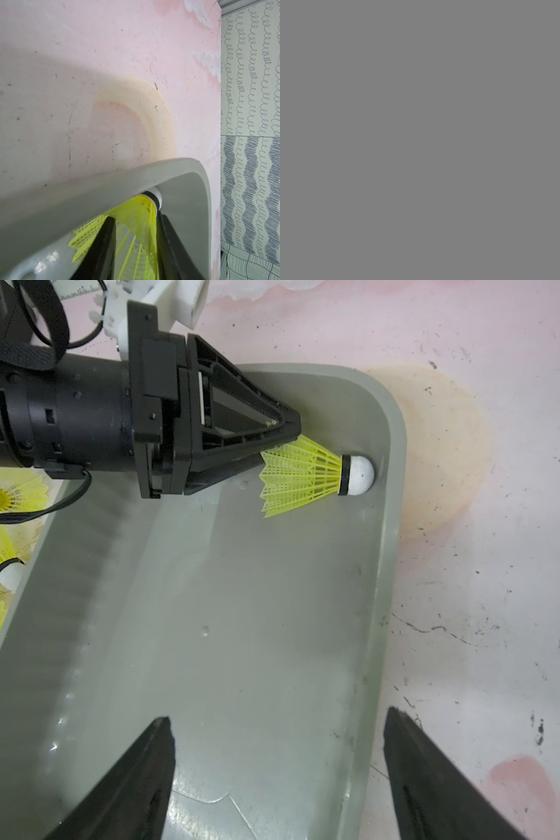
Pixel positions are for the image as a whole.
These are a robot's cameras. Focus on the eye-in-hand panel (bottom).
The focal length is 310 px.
Input: Project the fingertip-to-box near [244, 629] vector onto the approach axis: how long is it? (Unit: centimetres)
Output: 12.2 centimetres
Input: Operator check: the box near [244, 629] left or right of TCP?
Output: left
